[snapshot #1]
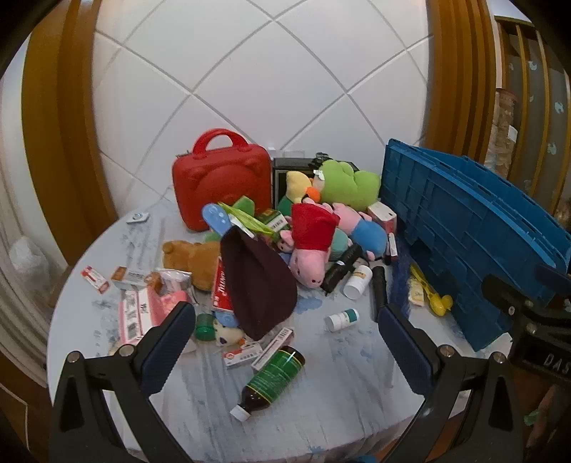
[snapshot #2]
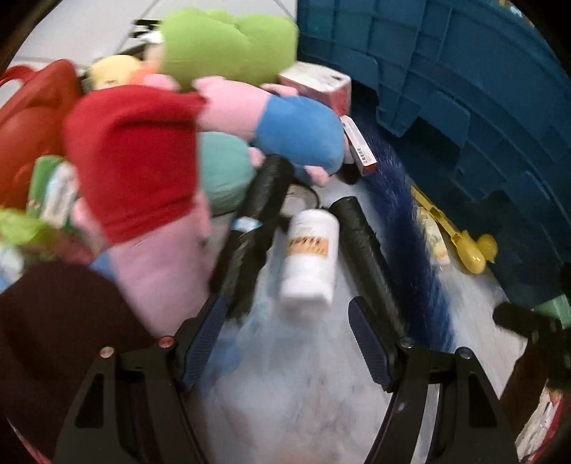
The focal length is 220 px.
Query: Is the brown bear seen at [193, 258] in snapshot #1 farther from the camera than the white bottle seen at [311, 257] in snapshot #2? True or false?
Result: True.
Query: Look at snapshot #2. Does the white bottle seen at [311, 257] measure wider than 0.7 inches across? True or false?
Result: True.
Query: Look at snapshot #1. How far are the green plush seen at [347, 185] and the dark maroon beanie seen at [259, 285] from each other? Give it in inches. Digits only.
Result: 15.4
